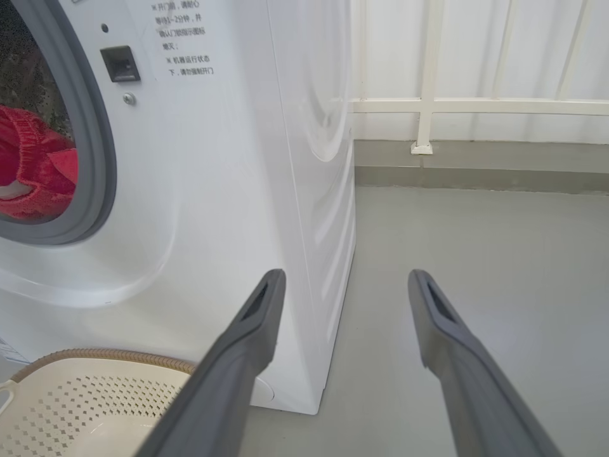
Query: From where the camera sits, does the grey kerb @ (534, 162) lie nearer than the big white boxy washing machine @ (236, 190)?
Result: No
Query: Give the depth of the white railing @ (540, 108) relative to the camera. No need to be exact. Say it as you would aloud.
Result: Ninety-one centimetres
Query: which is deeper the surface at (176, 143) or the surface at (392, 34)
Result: The surface at (392, 34)
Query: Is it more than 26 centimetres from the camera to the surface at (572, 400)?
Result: Yes
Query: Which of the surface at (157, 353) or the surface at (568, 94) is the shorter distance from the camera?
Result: The surface at (157, 353)
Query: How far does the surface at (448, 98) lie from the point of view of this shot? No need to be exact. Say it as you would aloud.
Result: One hundred four centimetres
